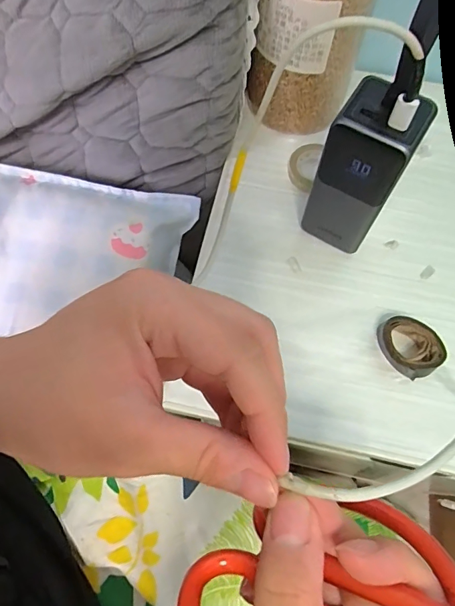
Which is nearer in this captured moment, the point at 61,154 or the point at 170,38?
the point at 170,38

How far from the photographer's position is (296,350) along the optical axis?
34.4cm

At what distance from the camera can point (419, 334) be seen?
0.34 metres

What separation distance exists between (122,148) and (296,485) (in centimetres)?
35.7

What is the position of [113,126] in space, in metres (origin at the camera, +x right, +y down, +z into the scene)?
(-0.106, -0.164, 0.399)

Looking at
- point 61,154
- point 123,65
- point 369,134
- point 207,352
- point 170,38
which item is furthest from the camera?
point 61,154

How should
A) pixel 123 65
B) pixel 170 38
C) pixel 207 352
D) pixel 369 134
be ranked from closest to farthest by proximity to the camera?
pixel 207 352 < pixel 369 134 < pixel 170 38 < pixel 123 65

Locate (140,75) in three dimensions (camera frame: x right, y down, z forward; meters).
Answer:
(-0.072, -0.187, 0.354)

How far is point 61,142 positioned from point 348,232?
295mm

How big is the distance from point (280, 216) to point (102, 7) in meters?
0.21

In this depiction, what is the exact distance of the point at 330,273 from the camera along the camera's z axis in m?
0.37

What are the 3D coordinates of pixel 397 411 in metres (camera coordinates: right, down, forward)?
(0.129, 0.082, 0.327)

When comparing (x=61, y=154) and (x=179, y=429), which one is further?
(x=61, y=154)

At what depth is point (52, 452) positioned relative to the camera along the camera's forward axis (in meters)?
0.14

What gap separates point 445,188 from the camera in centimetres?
41.3

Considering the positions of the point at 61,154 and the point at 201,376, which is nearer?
the point at 201,376

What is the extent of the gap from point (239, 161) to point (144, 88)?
0.506 feet

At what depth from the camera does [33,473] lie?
34.2 cm

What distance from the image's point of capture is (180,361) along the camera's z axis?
19.7 centimetres

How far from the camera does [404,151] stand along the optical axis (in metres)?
0.26

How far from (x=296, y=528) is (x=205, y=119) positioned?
0.33m

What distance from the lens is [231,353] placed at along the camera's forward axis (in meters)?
0.15

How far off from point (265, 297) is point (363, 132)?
0.482 feet
